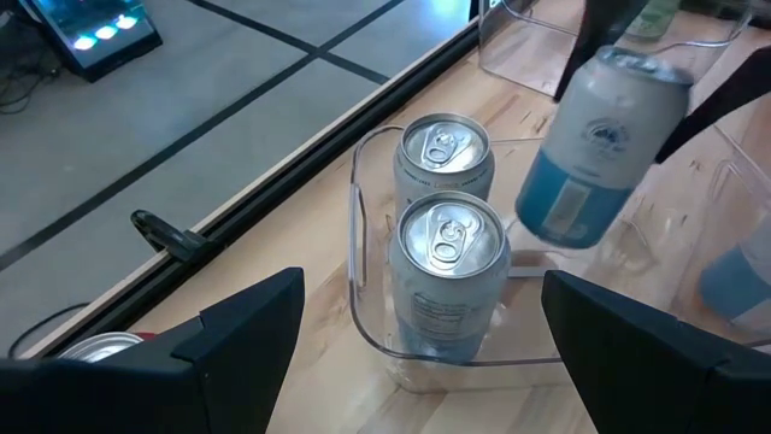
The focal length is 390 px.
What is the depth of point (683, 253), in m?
0.328
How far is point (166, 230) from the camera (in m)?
0.338
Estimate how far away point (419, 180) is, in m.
0.239
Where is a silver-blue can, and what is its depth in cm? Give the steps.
Pixel: (599, 144)
Opposite edges: (551, 122), (646, 172)
Apparent size = sqrt((646 - 551)**2 + (172 - 122)**2) = 107 px
Physical size ~ 5.6 cm
Depth = focal length * physical size / apparent size = 390 * 5.6 / 107 = 20.4 cm
